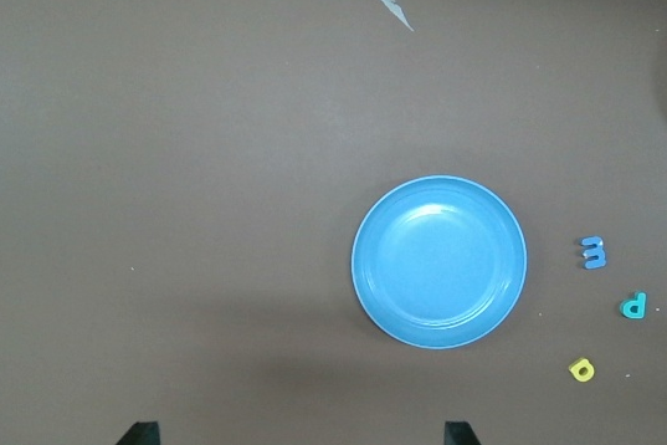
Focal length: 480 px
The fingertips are 40.7 cm off the work surface.
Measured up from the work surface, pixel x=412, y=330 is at 1.6 cm.
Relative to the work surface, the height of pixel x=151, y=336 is 0.0 cm.
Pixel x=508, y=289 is 1.8 cm above the work surface.
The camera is 56.4 cm above the work surface.
